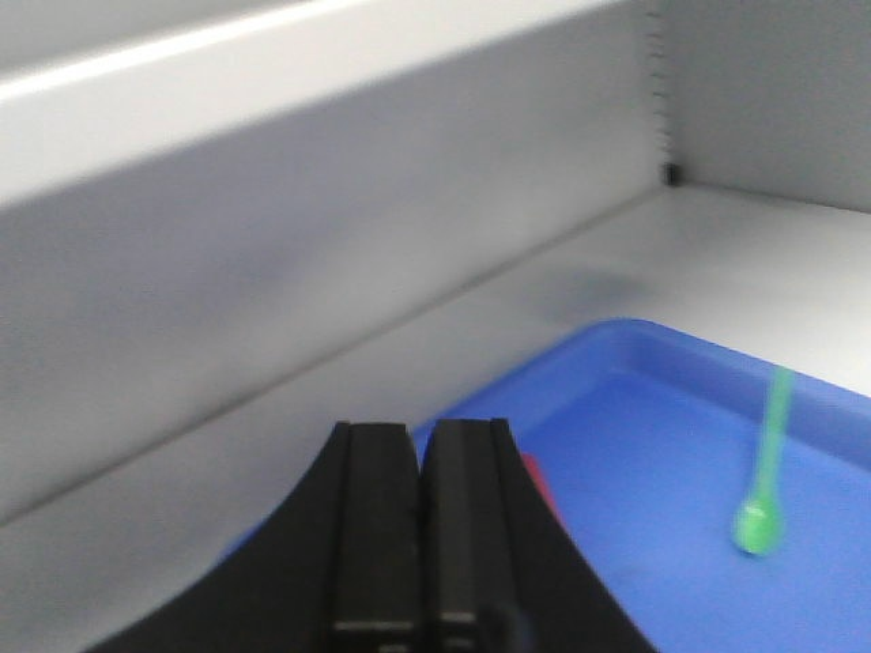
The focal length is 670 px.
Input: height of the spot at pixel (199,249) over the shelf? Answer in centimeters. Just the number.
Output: 12.9
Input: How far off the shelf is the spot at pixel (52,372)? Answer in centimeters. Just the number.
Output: 8.7
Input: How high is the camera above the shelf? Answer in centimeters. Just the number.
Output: 28.4
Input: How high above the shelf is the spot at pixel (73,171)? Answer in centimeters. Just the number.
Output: 26.3
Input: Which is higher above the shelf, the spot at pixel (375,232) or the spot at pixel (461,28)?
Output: spot at pixel (461,28)
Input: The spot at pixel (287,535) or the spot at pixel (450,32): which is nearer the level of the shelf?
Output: spot at pixel (287,535)
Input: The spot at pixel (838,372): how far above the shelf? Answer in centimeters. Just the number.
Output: 0.0
